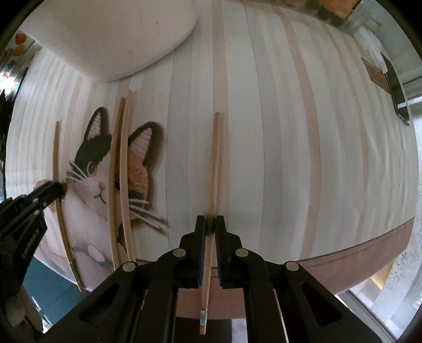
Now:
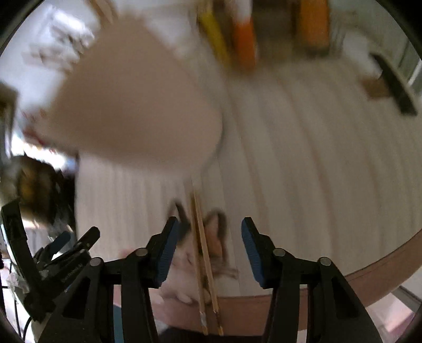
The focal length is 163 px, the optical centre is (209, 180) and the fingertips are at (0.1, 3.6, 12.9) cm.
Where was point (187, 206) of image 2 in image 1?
[114, 113]
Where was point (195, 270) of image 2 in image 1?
[108, 213]
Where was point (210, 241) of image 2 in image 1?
[132, 166]
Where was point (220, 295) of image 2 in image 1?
[140, 256]
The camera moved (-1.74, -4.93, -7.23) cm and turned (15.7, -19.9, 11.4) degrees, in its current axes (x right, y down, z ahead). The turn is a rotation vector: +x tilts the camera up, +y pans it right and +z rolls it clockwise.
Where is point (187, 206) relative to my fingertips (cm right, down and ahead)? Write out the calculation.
Same point in image 1: (114, 113)
Lens distortion: too large to triangulate
Depth by eye ≈ 23.7 cm
Right of the camera = (x − centre x) × depth ÷ focal length = (187 − 209) × 23.7 ÷ 163 = -3.2 cm
Down from the camera = (y − centre y) × depth ÷ focal length = (206 − 180) × 23.7 ÷ 163 = 3.8 cm
From the fingertips = (right, down, depth) − fingertips = (-3.2, 3.8, 23.7) − (0.1, 3.6, 12.9) = (-3.3, 0.2, 10.8) cm
Between the fingers? no
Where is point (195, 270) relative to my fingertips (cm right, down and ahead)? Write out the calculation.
Same point in image 1: (108, 213)
Lens distortion: too large to triangulate
Depth by eye ≈ 21.3 cm
Right of the camera ≈ -2.0 cm
Down from the camera ≈ 13.3 cm
From the fingertips = (right, down, depth) − fingertips = (-2.0, 13.3, 21.3) − (0.1, 3.6, 12.9) = (-2.1, 9.7, 8.4) cm
Between the fingers? no
